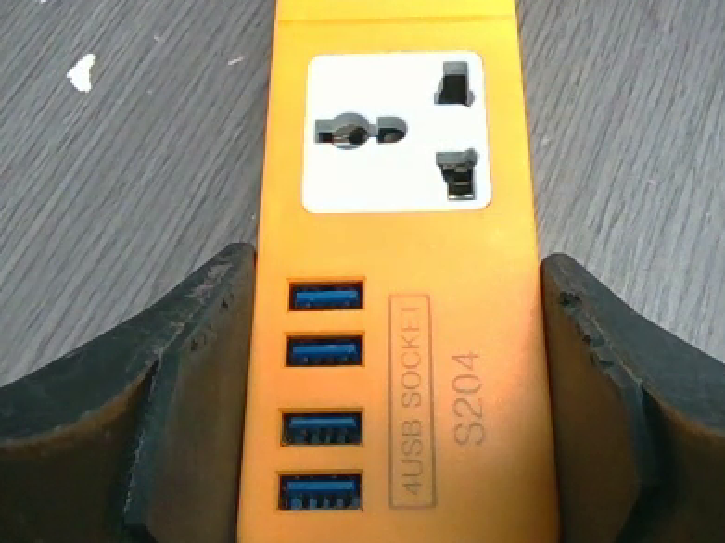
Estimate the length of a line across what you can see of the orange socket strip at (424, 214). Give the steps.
Actual span ≈ 4.7 cm
Endpoints: (262, 214), (533, 214)
Apparent span = 533 - 262 = 271 px
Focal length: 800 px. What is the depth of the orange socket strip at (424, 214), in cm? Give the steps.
Depth = focal length × actual span / apparent span = 800 × 4.7 / 271 = 13.9 cm
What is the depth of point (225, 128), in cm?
18.5
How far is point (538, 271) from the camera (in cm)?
13.5
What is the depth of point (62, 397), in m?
0.078
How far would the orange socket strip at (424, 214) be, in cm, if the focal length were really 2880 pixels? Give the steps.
Depth = focal length × actual span / apparent span = 2880 × 4.7 / 271 = 49.9 cm
